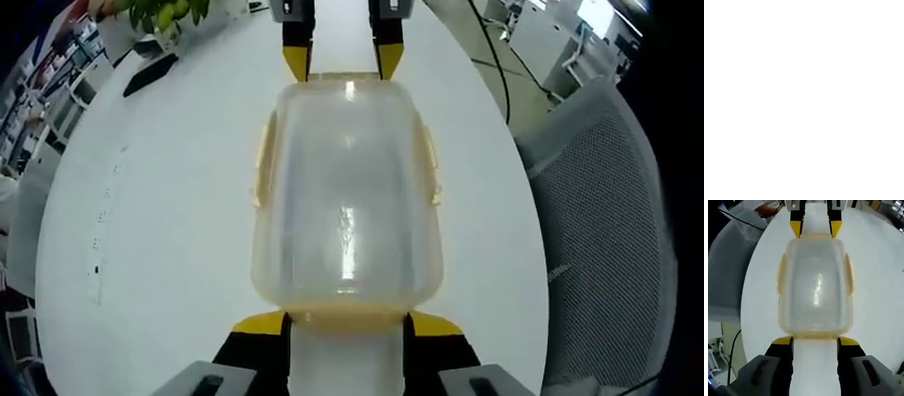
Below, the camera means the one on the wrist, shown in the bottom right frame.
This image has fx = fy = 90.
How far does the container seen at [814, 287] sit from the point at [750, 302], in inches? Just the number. 7.0
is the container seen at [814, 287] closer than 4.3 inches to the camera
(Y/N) N
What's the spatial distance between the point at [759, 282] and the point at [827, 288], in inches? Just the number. 7.0
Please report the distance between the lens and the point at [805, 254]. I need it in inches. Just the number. 8.2
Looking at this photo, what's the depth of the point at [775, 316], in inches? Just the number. 7.5
